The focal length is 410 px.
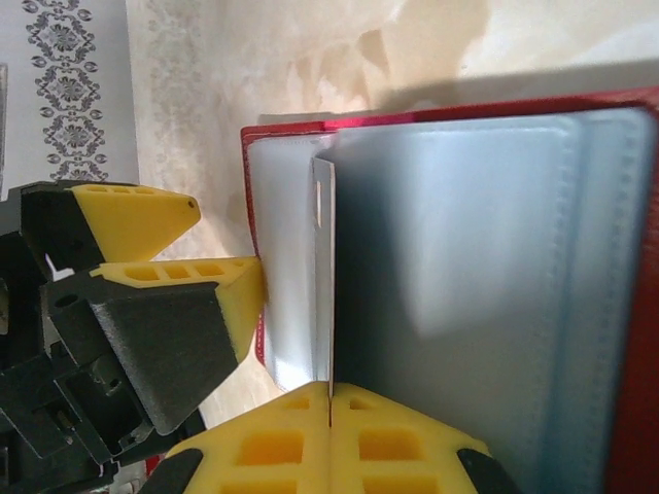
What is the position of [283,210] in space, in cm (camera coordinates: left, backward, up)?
(1.6, -13.7, 1.4)

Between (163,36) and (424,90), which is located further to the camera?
(163,36)

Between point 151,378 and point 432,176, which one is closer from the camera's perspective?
point 432,176

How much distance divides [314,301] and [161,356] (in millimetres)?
53

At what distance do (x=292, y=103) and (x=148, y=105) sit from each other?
1.085 feet

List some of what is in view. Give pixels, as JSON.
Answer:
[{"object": "thin credit card", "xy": [324, 279]}]

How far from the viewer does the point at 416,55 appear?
0.288 feet

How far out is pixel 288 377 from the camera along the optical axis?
14.8cm

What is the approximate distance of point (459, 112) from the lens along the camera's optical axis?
79mm

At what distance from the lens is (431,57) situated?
84mm

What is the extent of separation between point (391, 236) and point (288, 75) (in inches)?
3.14

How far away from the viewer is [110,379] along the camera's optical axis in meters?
0.127

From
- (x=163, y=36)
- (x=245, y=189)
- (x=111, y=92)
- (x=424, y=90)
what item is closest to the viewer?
(x=424, y=90)

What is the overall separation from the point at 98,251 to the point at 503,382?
211 mm

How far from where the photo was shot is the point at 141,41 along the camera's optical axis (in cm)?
39.8

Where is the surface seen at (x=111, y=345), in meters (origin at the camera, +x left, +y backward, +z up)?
(0.066, -0.121, -0.028)

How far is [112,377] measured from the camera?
0.127 metres

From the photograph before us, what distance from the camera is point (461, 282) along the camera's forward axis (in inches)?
3.03
